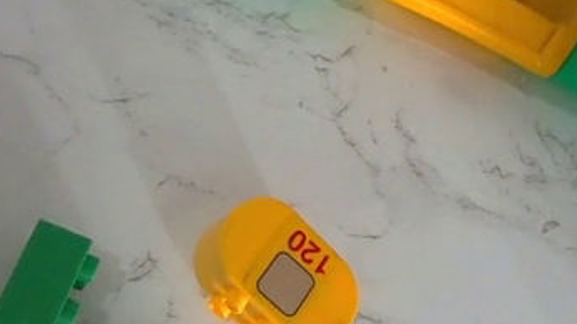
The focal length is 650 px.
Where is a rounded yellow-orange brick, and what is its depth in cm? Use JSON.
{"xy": [278, 276], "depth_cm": 24.3}
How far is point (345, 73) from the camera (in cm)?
33.8
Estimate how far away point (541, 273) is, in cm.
34.2
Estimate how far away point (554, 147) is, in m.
0.387
